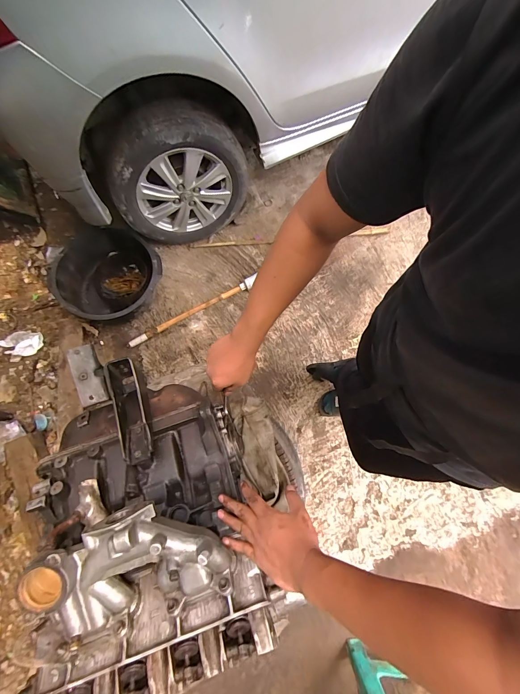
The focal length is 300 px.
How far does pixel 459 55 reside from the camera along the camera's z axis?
0.173 m

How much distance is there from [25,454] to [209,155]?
4.351 feet

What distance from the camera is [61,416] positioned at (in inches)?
47.80

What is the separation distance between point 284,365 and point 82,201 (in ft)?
3.371

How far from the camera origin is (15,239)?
1.474m

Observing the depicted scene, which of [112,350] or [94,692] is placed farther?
[112,350]

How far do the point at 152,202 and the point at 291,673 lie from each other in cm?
180.7

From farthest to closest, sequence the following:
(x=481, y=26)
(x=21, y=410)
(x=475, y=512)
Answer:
1. (x=21, y=410)
2. (x=475, y=512)
3. (x=481, y=26)

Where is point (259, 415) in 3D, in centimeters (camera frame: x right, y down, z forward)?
(-0.1, 15.5, 68.7)

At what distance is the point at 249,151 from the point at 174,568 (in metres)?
1.806

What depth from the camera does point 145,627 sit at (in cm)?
40.7

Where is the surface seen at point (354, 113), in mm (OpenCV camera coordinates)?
(370, -913, 1183)

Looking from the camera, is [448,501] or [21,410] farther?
[21,410]

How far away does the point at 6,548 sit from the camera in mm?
1103

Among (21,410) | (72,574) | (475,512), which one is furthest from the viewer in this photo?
(21,410)

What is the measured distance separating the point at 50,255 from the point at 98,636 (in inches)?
60.62

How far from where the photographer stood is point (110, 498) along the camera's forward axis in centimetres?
52.8

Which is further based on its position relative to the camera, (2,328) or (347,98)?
(2,328)

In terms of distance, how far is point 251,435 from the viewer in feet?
2.268

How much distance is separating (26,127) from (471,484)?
144.3cm

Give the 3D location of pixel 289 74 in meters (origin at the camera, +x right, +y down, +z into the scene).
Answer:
(0.123, -1.125, 1.247)

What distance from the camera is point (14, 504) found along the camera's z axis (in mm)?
1134

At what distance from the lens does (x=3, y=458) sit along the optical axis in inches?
45.61
